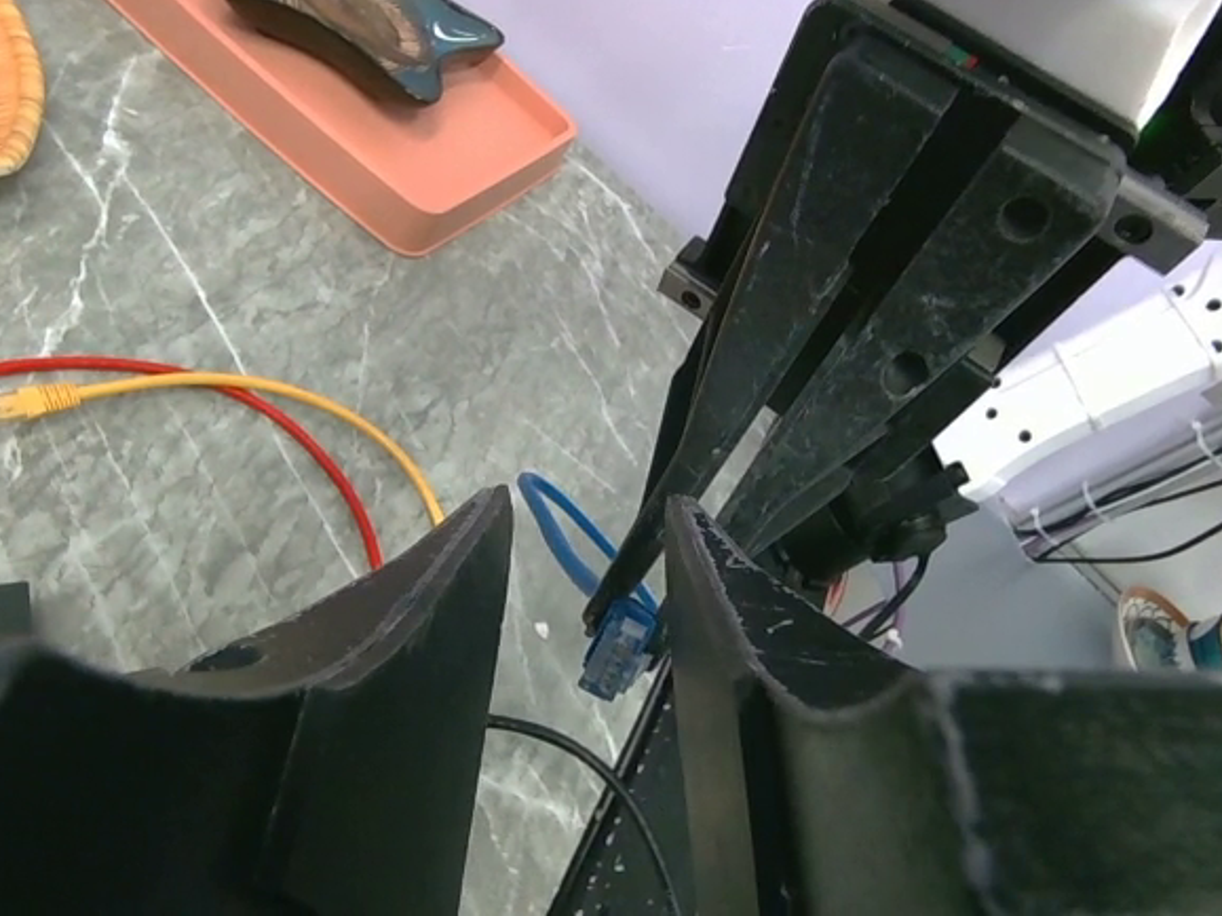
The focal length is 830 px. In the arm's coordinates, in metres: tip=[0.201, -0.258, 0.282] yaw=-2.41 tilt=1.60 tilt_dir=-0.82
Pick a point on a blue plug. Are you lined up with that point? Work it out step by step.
Blue plug: pixel (617, 653)
Where the gripper would land if lowered straight down: (234, 843)
Offset right in the picture ≈ 0.019 m
Offset up in the picture ≈ -0.015 m (measured in the arm's xy plane; from this camera angle, the point appears above the landing spot)
Picture right, in the arm's axes = (cos(yaw), sin(yaw)) = (cos(-2.41), sin(-2.41)) = (-0.744, -0.668)
Picture up, in the arm's axes = (-sin(yaw), cos(yaw)) = (0.668, -0.744)
Move = offset right × picture right + offset up × picture up = 0.019 × (-0.744, -0.668) + (-0.015) × (0.668, -0.744) = (-0.024, -0.002) m
New position = tip + move = (0.201, -0.258) + (-0.024, -0.002) = (0.177, -0.260) m
Distance to move = √((-0.024)² + (-0.002)²) = 0.024 m
Lined up (within 0.02 m)? 0.024 ≥ 0.02, so no
